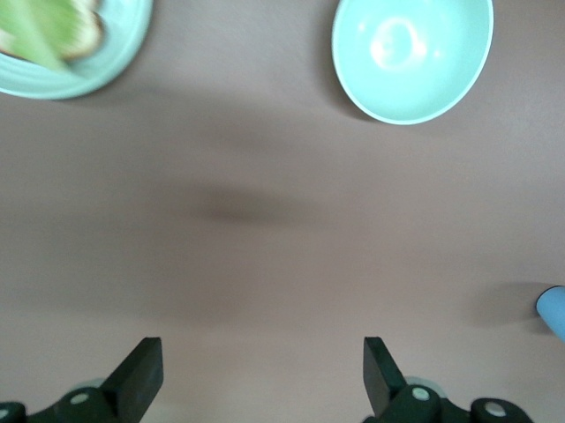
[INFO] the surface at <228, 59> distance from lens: 31 cm
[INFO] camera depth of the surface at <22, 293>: 39 cm
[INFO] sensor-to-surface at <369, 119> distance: 35 cm
